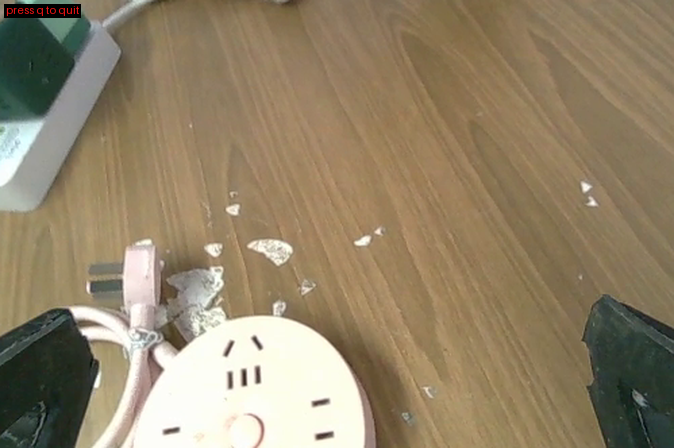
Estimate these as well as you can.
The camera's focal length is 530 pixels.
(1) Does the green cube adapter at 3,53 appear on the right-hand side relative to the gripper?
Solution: No
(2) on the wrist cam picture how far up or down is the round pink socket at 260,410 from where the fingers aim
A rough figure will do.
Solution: 12 cm down
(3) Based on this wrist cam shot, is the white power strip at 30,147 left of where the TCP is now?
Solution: Yes
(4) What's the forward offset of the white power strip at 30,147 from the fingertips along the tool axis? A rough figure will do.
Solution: 24 cm
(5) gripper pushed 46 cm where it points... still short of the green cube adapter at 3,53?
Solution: No
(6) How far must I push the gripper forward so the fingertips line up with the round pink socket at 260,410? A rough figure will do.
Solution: 8 cm
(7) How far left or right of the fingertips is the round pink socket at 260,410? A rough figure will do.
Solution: 3 cm to the left
